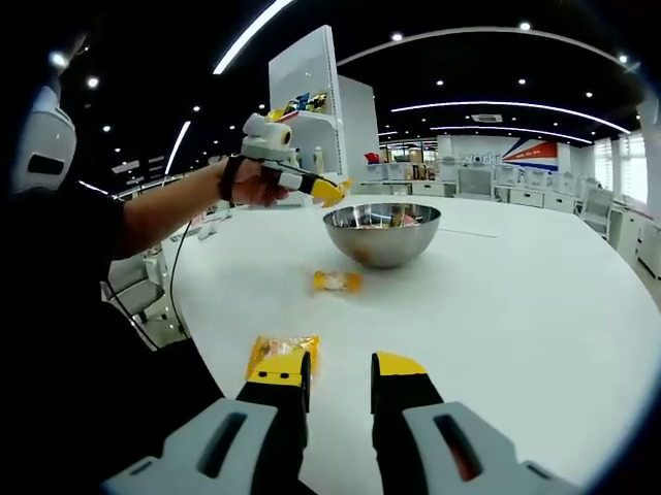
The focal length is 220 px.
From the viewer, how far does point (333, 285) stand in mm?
310

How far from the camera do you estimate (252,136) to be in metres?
0.295

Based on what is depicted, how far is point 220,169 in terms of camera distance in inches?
12.23

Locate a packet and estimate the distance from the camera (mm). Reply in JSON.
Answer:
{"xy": [271, 344], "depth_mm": 186}

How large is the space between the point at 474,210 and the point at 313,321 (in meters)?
0.758

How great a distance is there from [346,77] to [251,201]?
11.558 ft

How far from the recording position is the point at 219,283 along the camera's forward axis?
1.224ft

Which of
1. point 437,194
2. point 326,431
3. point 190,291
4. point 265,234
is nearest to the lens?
point 326,431

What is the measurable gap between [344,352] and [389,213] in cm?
29.0

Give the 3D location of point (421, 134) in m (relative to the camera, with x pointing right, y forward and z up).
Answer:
(2.353, 5.335, 3.298)

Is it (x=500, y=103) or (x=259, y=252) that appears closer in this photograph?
(x=259, y=252)

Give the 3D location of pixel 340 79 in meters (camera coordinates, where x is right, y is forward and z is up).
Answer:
(0.005, 2.579, 2.574)

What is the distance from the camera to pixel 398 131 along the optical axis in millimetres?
5397

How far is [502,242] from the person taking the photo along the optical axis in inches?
15.80

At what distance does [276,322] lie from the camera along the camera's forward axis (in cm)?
25.5

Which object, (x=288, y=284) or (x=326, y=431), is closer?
(x=326, y=431)

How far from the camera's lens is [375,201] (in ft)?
3.437

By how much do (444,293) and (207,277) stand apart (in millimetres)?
445
